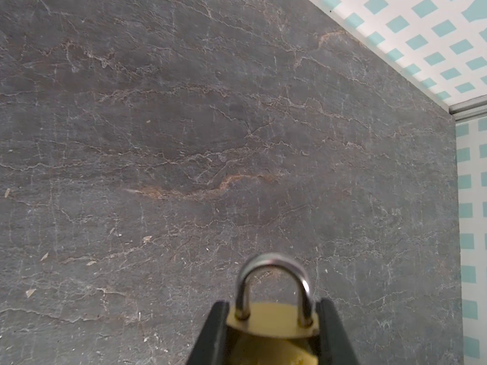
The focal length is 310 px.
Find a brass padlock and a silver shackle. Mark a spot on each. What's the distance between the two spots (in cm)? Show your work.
Brass padlock: at (272, 335), depth ≈ 7.7 cm
Silver shackle: at (241, 300), depth ≈ 8.5 cm
Offset across the image ≈ 0.9 cm
Depth offset = 8.5 - 7.7 = 0.8 cm
Total distance = √(offset across the image² + depth offset²) = √(0.9² + 0.8²) = 1.2 cm
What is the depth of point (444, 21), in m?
0.535
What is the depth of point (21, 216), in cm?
24.0
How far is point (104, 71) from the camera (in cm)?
29.5
